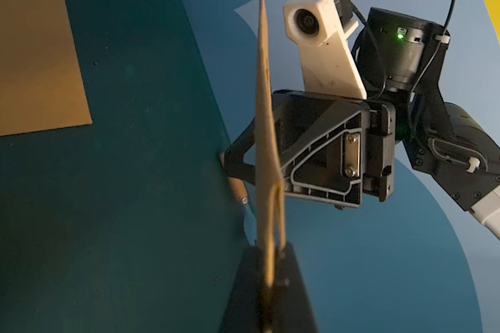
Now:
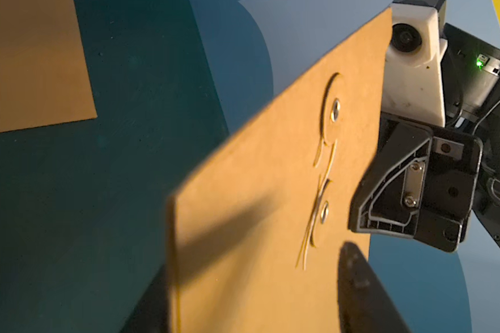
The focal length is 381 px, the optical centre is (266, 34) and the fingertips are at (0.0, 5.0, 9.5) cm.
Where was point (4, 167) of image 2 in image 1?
[1, 169]
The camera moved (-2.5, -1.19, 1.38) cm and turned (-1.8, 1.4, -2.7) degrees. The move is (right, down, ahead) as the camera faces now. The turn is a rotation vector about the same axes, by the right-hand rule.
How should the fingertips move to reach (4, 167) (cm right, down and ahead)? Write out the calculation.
In image 1: (1, 169)
Lens distortion: small
Corrected for the turn = (1, 169) rotated by (1.8, -1.4, 2.7) degrees = (-16, 145)
Disparity in y = 145 − 167 = -22 px
Pixels from centre = 145 − 34 = 111 px
Depth = (focal length × move down − pixels from centre × move ahead) / disparity = (381 × (-1.19) − 111 × 1.38) / (-22) = (-453.39 − 153.18) / (-22) = -606.57 / (-22) = 27.6 cm
Right of the camera ≈ -19.0 cm
Down from the camera ≈ 8.9 cm
Offset = (right, down, depth) − fingertips = (-19.0, 8.9, 27.6) − (0.0, 5.0, 9.5) = (-19.0, 3.9, 18.1) cm
Would closing now pinch that exact spot? no
